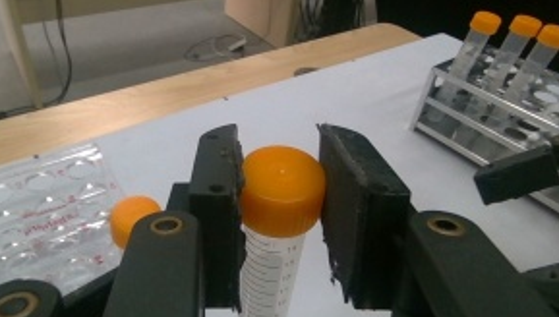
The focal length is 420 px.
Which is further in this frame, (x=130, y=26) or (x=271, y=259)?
(x=130, y=26)

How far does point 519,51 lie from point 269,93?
0.777 feet

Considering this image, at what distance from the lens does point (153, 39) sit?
2.058 meters

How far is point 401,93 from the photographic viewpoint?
20.07 inches

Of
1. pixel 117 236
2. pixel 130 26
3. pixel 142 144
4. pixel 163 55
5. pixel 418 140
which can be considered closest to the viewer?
pixel 117 236

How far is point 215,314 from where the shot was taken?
0.867 feet

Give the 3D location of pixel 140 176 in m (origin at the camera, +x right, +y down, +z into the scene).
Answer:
(-0.119, 0.016, 0.349)

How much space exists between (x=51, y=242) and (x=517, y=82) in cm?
38.8

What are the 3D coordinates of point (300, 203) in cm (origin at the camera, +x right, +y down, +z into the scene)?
(0.4, 1.0, 9.2)

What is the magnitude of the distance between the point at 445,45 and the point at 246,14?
1.712 m

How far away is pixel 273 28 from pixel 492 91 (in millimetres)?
1726

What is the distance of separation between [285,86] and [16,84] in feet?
5.245

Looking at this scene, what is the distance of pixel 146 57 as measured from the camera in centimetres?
190.6

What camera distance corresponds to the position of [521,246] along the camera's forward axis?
1.137ft

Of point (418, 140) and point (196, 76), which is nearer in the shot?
point (418, 140)

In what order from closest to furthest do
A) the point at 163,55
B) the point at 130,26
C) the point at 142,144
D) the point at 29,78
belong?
the point at 142,144 < the point at 29,78 < the point at 163,55 < the point at 130,26

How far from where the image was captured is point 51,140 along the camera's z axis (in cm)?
39.9

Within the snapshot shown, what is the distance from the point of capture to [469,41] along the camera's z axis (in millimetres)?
384

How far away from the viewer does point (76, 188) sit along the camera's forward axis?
0.775ft

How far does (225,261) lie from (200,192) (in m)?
0.015

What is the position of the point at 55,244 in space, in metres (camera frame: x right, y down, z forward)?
(-0.115, 0.044, 0.205)

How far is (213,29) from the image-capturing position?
2213mm

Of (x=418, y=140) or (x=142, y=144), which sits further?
(x=418, y=140)
